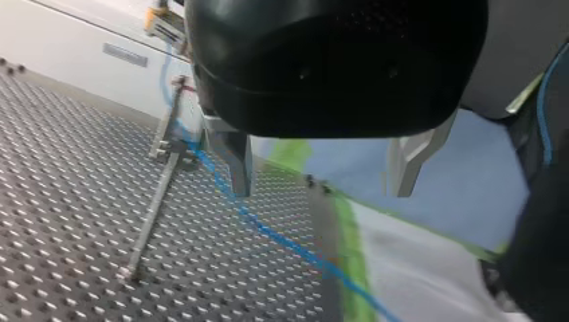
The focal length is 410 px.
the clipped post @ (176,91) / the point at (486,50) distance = 115 cm
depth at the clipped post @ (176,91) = 28 cm
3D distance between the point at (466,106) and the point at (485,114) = 6 cm
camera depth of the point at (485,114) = 116 cm
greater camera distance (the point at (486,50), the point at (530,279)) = The point at (486,50)
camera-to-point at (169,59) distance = 109 cm
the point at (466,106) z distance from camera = 121 cm
